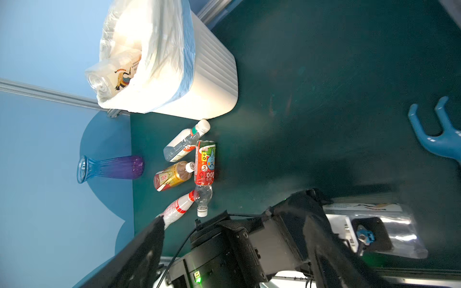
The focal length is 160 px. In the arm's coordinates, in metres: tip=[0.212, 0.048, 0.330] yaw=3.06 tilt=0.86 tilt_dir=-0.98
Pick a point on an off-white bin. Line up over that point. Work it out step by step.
Off-white bin: at (212, 96)
Spot straight below the gripper: (316, 178)
Gap right in the image ≈ -0.202 m
Gap up in the image ≈ 0.186 m
Image right, in the arm's axes = (cos(yaw), sin(yaw)) = (cos(3.06), sin(3.06)) = (-0.997, 0.082)
Image up, in the arm's axes = (-sin(yaw), cos(yaw)) = (-0.082, -0.997)
Move = gap right * image right + gap up * image up = -0.202 * (-0.997, 0.082) + 0.186 * (-0.082, -0.997) = (0.186, -0.202) m
Goal = tip + move = (0.212, 0.048) + (0.186, -0.202) = (0.398, -0.154) m
Distance to move = sqrt(0.186^2 + (-0.202)^2) = 0.275 m
Lined up before the move (within 0.02 m)? 0.275 >= 0.02, so no
